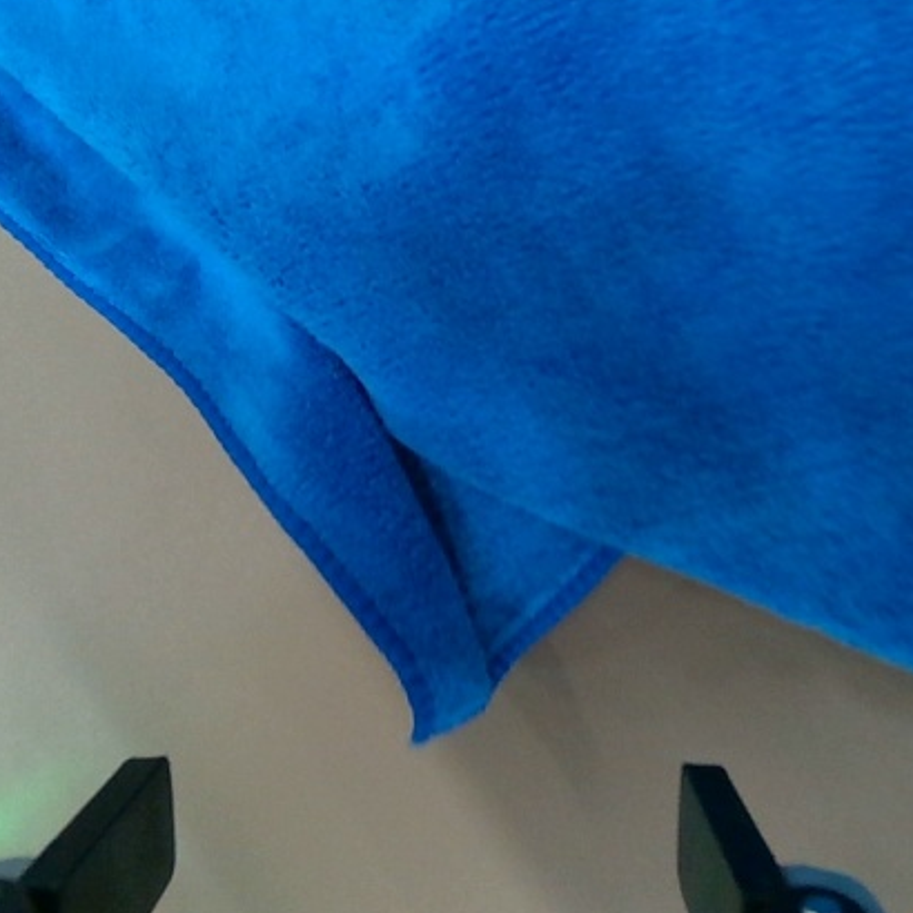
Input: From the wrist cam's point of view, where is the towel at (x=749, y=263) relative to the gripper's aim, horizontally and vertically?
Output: Right: 5.7 cm / up: 9.7 cm.
